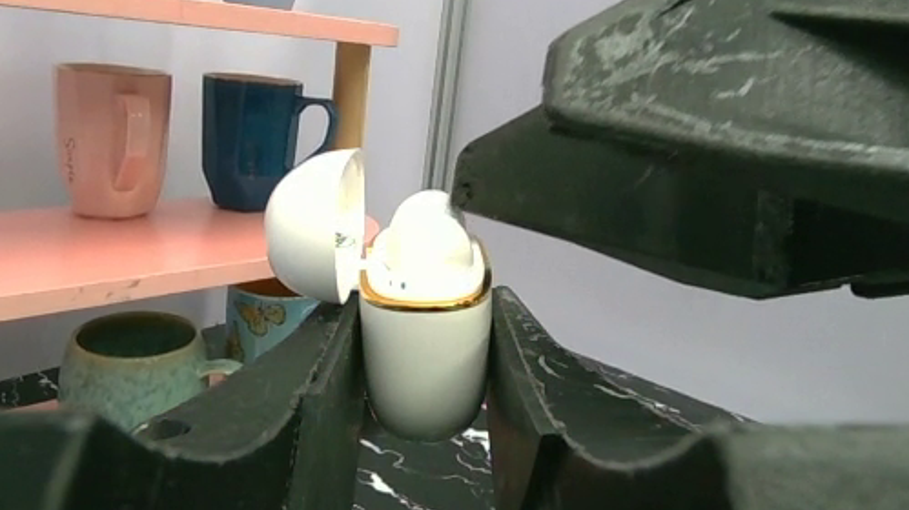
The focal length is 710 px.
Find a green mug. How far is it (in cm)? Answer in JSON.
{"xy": [132, 365], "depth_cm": 49.1}
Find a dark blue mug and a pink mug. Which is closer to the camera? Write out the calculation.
Dark blue mug: at (250, 110), depth ≈ 57.3 cm
Pink mug: at (112, 106), depth ≈ 49.5 cm
Comparison: 49.5 < 57.3
Closer to the camera: pink mug
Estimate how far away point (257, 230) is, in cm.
55.7
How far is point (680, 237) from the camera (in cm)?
14.3
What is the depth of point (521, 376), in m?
0.10
